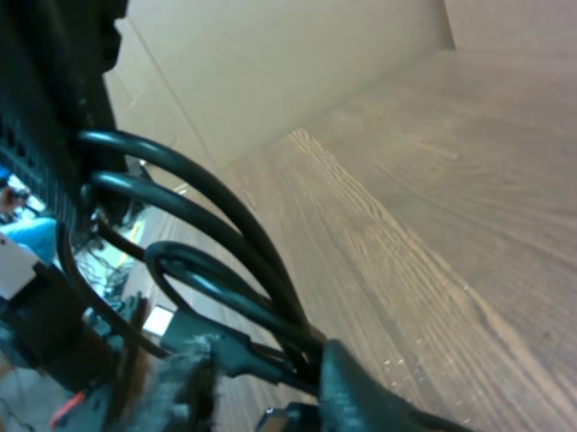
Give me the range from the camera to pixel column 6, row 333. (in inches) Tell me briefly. The camera is separated from pixel column 6, row 333 by 14 in.
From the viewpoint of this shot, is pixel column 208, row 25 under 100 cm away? yes
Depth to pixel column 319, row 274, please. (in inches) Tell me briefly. From where the picture was taken, pixel column 319, row 274 is about 18 in away.
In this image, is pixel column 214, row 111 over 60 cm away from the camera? yes
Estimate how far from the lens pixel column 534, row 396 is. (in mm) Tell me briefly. The distance from the camera to pixel column 534, row 396 is 251 mm.
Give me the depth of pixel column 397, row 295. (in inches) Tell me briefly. Relative to the camera, pixel column 397, row 295 sits at a depth of 15 in.
